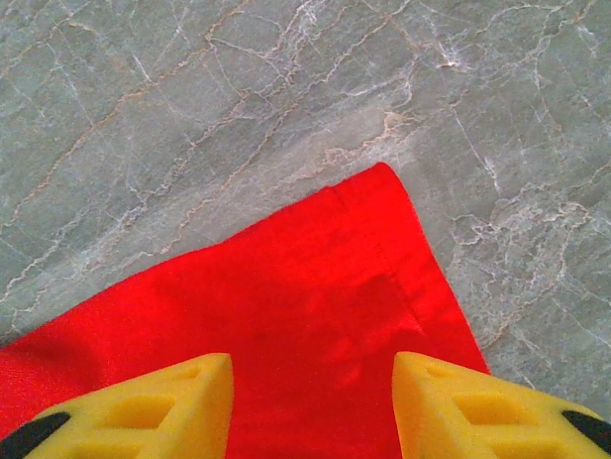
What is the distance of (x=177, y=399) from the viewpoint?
0.069 m

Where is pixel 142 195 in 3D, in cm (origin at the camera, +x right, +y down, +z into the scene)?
(-5.7, -1.2, 13.5)

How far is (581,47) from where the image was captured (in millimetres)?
127

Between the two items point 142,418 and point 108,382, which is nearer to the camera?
point 142,418

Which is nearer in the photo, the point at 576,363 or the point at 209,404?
the point at 209,404

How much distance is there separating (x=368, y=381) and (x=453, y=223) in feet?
0.192

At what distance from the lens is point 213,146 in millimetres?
133

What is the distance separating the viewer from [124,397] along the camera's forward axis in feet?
0.231

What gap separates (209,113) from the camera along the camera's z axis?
0.133m

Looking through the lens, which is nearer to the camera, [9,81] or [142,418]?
[142,418]

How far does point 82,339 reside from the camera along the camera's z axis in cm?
12.4

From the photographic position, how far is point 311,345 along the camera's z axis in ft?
0.397

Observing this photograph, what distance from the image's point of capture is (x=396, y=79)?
130 millimetres

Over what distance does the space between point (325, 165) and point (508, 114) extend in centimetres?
6.4

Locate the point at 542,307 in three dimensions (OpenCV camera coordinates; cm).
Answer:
(8.0, 2.6, 12.9)

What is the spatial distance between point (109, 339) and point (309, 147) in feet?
0.294

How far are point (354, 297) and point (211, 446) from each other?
60 mm

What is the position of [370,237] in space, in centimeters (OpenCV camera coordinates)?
(2.0, 0.2, 11.8)

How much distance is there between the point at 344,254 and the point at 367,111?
0.050m

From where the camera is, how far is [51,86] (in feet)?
0.444

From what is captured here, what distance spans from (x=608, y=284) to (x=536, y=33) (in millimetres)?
88
